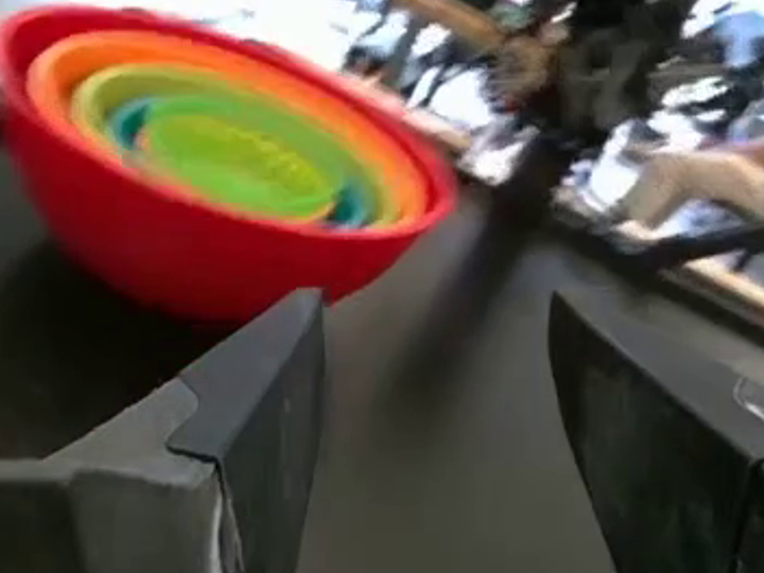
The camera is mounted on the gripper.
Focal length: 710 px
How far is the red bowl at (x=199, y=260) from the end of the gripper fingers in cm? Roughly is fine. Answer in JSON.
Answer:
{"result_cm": 23}
